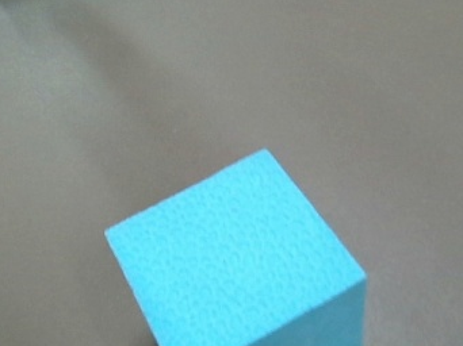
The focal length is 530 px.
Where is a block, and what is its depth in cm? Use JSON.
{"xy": [249, 291], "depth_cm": 14.7}
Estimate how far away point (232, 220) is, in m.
0.160
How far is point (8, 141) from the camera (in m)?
0.276
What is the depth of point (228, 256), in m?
0.153
